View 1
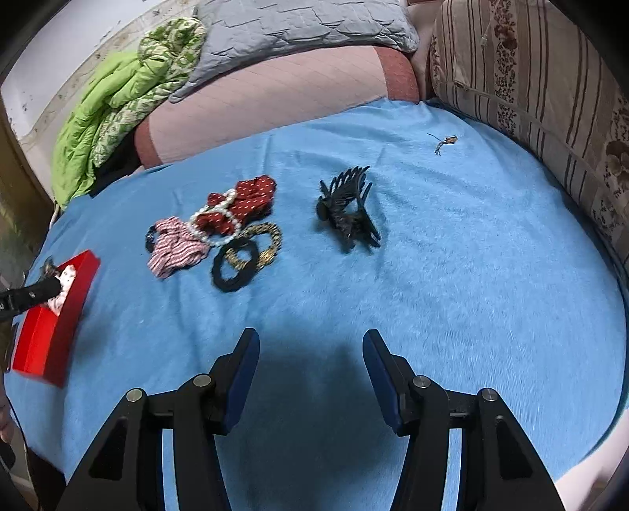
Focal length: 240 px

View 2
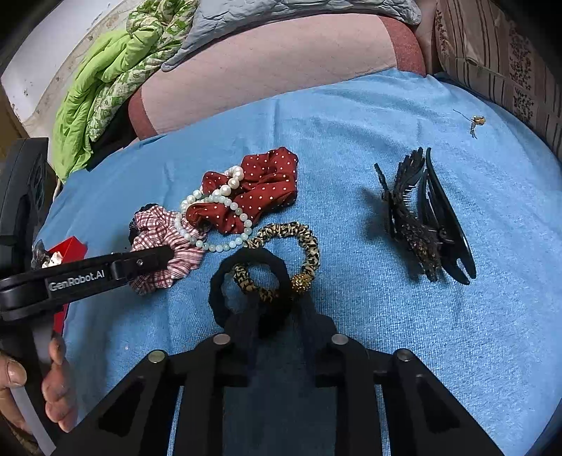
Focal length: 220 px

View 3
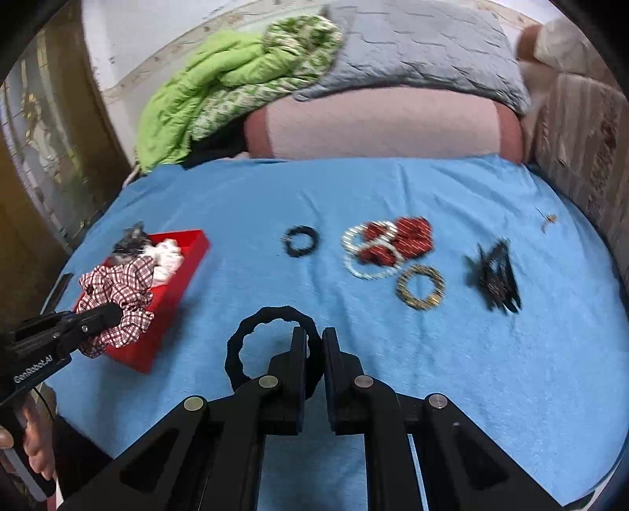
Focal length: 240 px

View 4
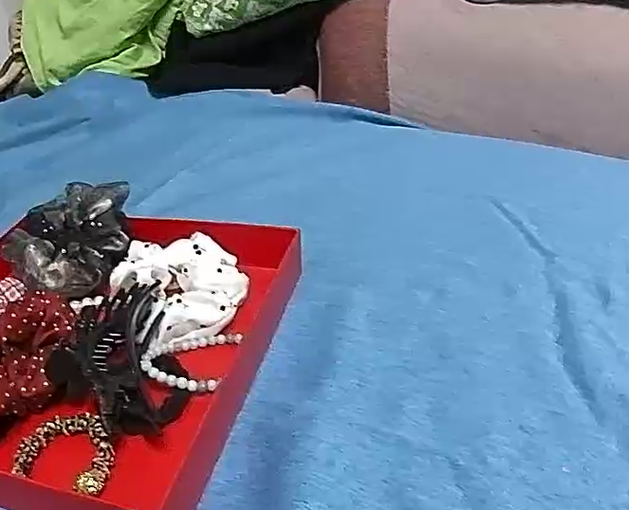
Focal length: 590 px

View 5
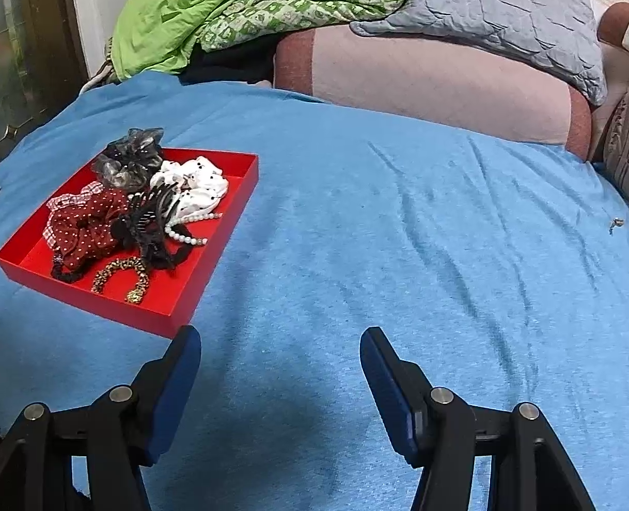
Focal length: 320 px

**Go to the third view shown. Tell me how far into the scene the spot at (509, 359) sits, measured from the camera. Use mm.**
169 mm.

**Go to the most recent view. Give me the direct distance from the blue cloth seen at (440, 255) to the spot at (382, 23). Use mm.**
526 mm.

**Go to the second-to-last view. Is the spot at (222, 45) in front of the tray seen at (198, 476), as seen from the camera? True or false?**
False.

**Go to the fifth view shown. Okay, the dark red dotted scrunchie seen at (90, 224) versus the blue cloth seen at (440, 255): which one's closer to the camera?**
The dark red dotted scrunchie.

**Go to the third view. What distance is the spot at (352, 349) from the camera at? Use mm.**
221 mm.

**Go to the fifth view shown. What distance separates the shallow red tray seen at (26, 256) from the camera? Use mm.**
244 mm.

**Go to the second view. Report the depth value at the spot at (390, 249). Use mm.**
128 mm.

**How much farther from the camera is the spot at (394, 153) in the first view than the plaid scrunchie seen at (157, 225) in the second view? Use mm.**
139 mm.

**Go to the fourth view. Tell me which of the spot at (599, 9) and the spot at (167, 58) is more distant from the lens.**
The spot at (167, 58).

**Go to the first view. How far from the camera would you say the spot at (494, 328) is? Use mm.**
136 mm.

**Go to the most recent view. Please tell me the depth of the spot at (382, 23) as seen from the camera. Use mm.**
520 mm.

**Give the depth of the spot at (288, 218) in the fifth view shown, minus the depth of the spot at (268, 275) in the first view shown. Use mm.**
115 mm.

